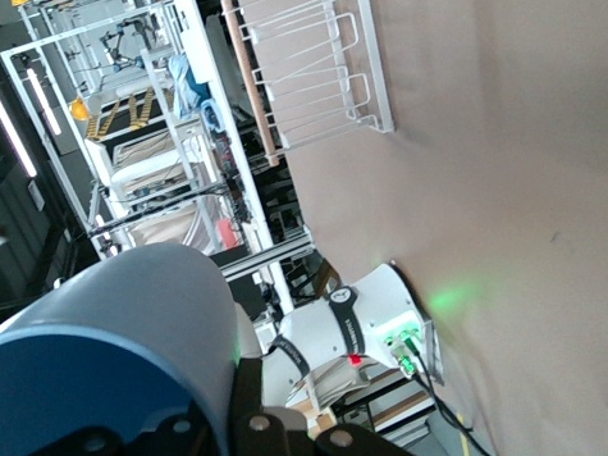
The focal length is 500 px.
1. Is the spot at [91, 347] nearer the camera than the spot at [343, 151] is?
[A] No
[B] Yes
[B] Yes
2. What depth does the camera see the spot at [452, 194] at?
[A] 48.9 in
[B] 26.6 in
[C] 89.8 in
[B] 26.6 in
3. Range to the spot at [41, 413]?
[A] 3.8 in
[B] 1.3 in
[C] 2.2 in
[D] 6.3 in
[D] 6.3 in
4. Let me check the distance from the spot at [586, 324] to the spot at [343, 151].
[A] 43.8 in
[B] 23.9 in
[B] 23.9 in
